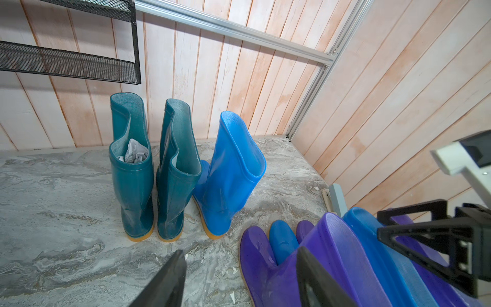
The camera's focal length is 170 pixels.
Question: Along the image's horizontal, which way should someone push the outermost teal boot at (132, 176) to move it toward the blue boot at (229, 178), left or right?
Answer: right

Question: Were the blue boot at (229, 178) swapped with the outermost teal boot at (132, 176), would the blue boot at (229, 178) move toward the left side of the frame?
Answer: yes

